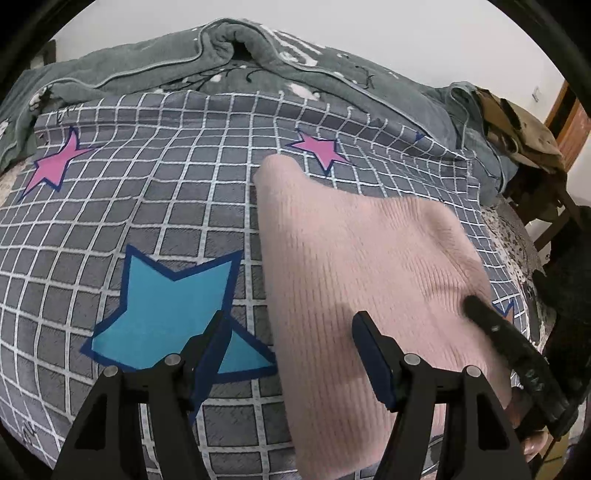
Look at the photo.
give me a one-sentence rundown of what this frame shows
Two black grippers reach over a grey checked cover with stars on it, with a folded pink ribbed cloth lying on top.

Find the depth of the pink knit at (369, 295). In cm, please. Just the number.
13.8

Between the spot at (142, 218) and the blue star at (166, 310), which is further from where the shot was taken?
spot at (142, 218)

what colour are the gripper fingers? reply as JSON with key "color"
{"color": "black"}

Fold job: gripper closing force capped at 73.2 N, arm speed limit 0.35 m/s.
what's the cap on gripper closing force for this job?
73.2 N

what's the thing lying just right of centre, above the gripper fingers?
It's a folded piece of ribbed knit fabric.

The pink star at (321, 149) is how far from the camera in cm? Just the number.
35.4

